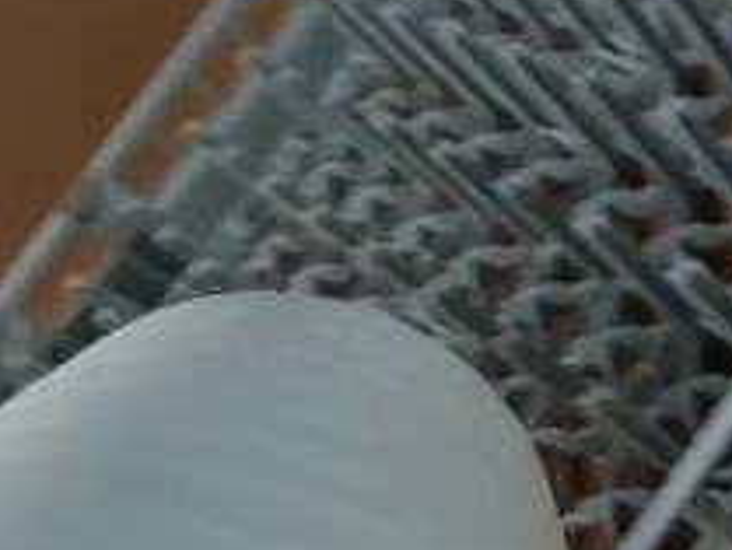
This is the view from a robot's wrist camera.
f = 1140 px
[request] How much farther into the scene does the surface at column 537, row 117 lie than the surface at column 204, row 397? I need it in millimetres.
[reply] Roughly 481 millimeters farther from the camera.
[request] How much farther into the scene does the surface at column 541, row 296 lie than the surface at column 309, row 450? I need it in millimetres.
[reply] Roughly 421 millimeters farther from the camera.
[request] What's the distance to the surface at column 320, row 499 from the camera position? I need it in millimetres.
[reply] 86 millimeters.
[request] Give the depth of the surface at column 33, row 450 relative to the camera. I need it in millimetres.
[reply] I'd say 91 millimeters.
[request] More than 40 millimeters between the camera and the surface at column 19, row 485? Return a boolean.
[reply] true
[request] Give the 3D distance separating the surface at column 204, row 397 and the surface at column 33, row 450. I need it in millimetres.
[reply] Approximately 14 millimeters.
